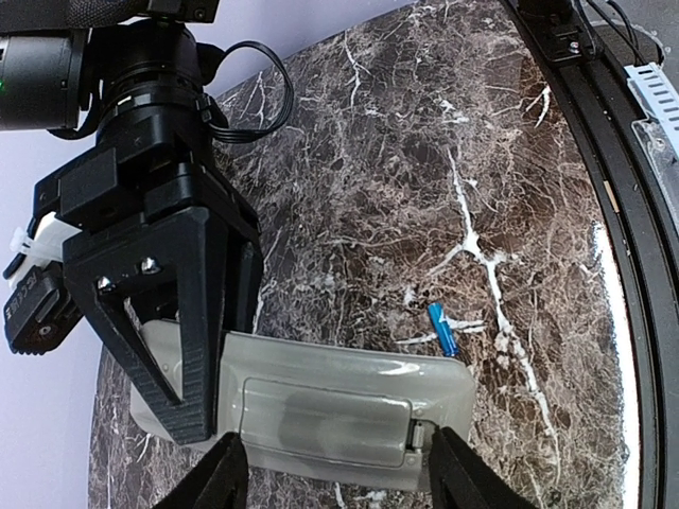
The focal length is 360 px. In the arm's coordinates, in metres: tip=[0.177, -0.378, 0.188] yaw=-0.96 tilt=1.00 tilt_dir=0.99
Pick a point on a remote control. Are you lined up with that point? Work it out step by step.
Remote control: at (350, 398)
Where the gripper would land, going straight down: (362, 446)
Gap right in the picture ≈ -0.001 m
Gap up in the picture ≈ 0.016 m
Picture right, in the arm's axes = (cos(yaw), sin(yaw)) = (cos(-0.96), sin(-0.96)) = (0.574, -0.819)
Picture up, in the arm's axes = (-sin(yaw), cos(yaw)) = (0.819, 0.574)
Move = gap right · picture right + gap up · picture up = -0.001 · (0.574, -0.819) + 0.016 · (0.819, 0.574) = (0.013, 0.010) m
Target = tip + move = (0.177, -0.378) + (0.013, 0.010) = (0.190, -0.368) m
Length of the move = √(0.013² + 0.010²) = 0.016 m
Lined up (within 0.02 m)? 0.016 < 0.02, so yes
